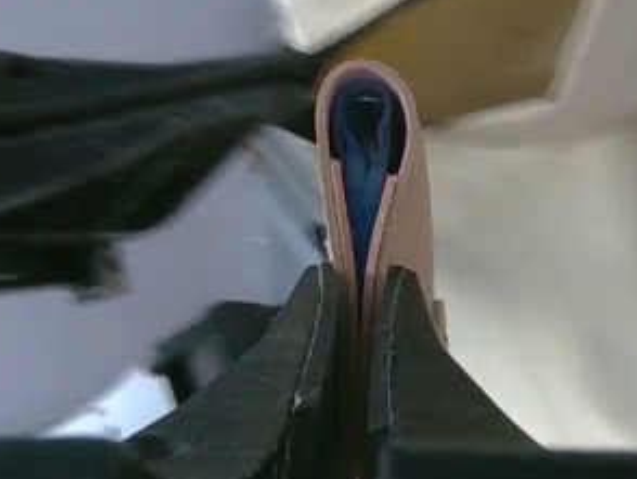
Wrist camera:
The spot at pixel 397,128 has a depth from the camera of 14.1cm.
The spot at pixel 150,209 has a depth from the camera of 27.1cm.
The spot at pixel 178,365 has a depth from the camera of 50.0cm.
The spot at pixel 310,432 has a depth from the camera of 8.0cm.
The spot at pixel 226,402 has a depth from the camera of 8.9cm.
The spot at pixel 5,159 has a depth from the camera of 23.1cm.
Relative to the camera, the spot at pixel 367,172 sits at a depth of 13.9cm.
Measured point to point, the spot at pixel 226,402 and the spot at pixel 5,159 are 16.4cm apart.
